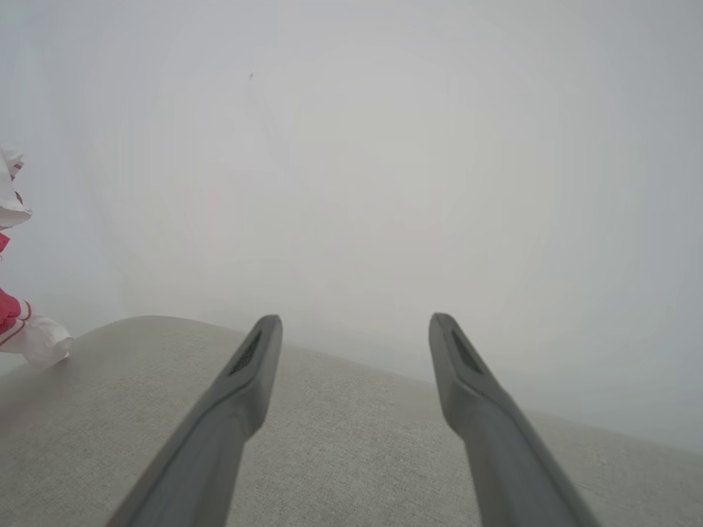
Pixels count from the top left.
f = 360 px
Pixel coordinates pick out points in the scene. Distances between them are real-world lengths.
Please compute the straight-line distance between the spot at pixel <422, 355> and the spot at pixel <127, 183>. approximately 62.2 centimetres
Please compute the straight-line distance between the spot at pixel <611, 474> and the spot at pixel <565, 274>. approximately 20.0 centimetres
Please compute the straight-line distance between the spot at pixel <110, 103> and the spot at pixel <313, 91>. approximately 42.2 centimetres
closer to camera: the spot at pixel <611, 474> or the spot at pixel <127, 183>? the spot at pixel <611, 474>
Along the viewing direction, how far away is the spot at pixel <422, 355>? approximately 51.7 centimetres
